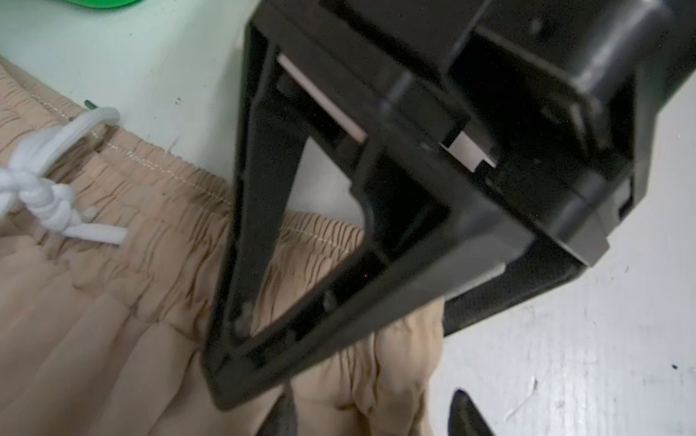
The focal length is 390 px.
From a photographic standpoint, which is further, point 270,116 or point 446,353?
point 446,353

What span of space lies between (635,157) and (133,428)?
163mm

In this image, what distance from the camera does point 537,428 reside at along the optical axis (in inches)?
5.76

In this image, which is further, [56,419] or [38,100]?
[38,100]

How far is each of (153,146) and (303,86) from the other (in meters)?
0.15

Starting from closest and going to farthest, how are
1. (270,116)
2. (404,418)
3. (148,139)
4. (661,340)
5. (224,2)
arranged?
(270,116)
(404,418)
(661,340)
(148,139)
(224,2)

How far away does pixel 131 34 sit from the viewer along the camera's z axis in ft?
0.75

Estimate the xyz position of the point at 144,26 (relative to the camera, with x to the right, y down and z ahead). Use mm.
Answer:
(-118, -105, 229)

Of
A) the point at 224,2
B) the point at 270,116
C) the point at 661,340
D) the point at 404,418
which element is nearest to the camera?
the point at 270,116

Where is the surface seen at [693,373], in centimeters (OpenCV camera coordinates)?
(13.3, 5.5, 14.9)

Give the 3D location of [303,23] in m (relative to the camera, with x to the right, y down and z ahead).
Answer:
(-0.008, -0.034, 0.070)

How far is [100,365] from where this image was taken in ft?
0.49

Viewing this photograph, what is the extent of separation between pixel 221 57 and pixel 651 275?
23.3 centimetres

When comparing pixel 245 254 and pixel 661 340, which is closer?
pixel 245 254

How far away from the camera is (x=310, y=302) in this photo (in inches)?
3.12

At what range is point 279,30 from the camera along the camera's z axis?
74mm

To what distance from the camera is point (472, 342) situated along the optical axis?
158 millimetres

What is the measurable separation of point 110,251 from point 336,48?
0.469ft

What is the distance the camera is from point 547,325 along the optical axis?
0.16 meters

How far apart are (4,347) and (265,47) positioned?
0.14 meters

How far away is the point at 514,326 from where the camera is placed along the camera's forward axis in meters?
0.16

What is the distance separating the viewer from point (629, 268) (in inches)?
6.44

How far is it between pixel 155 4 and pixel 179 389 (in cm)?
20.4
